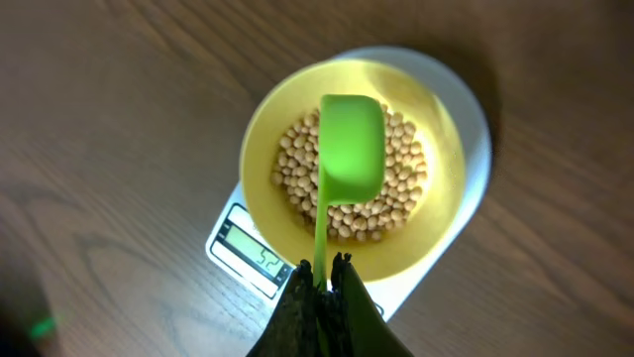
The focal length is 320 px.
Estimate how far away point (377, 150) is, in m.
0.115
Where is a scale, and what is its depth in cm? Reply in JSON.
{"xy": [239, 251], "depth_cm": 26.0}
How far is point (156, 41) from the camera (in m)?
0.275
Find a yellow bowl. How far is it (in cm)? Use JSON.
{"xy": [369, 78], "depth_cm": 17.2}
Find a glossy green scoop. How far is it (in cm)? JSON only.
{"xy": [351, 117], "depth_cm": 11.6}
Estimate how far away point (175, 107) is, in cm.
27.8
